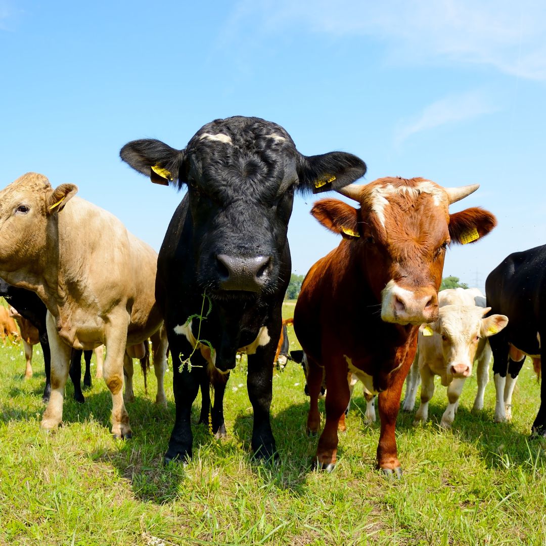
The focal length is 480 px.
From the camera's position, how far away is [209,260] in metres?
3.17

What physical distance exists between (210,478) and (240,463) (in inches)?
15.2

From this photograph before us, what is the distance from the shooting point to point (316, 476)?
381 centimetres

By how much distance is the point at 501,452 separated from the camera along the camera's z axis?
454 centimetres

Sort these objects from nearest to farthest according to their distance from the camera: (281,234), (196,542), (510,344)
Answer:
1. (196,542)
2. (281,234)
3. (510,344)

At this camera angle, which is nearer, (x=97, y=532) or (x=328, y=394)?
(x=97, y=532)

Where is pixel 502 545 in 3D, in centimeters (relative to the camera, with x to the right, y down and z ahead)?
(143, 170, 300)

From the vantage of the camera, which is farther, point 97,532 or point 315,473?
point 315,473

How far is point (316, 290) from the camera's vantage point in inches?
203

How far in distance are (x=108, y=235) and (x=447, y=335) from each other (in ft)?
12.8

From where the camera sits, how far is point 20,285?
15.7 ft

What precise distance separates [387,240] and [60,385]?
3702mm

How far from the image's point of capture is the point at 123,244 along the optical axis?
17.4ft

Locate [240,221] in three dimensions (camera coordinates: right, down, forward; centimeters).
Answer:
(-21, -34, 316)

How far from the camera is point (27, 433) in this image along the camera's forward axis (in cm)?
460

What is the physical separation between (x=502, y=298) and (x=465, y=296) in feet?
1.50

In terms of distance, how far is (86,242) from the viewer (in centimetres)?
493

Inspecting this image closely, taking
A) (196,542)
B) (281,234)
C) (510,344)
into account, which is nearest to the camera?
(196,542)

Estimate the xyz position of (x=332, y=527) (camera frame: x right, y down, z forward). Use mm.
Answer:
(386, 1642, 3098)

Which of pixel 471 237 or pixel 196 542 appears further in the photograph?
pixel 471 237

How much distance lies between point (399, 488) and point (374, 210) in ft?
6.96

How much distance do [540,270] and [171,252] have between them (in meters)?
4.30

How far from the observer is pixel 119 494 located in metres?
3.42
